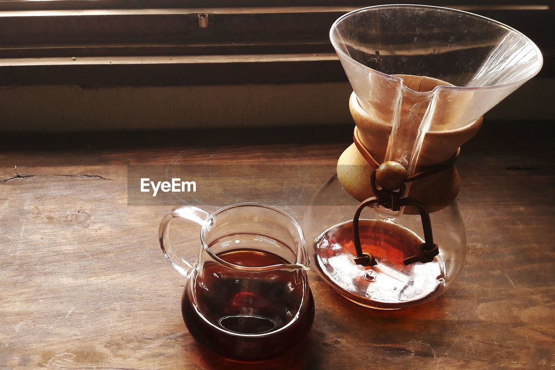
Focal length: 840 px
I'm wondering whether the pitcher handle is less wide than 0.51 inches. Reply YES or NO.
NO
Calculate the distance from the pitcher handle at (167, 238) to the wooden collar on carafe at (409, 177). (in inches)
7.0 inches
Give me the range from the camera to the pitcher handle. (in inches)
23.9 inches
